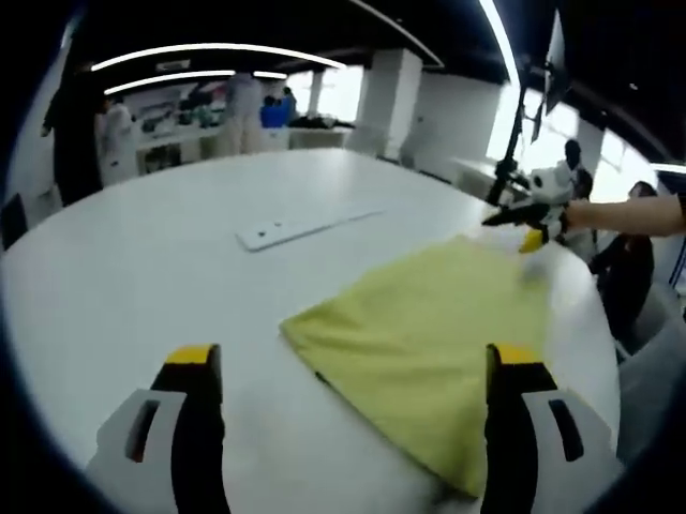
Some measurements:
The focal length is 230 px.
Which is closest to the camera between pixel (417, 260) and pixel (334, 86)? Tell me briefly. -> Pixel (417, 260), it seems.
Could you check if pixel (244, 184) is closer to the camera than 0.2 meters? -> Nope.
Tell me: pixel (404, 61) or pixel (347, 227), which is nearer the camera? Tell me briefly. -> Closer: pixel (347, 227)
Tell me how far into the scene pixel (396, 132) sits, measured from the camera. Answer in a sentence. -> It's about 3.63 meters away.
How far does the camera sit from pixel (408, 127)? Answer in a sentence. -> It's 3.81 meters away.
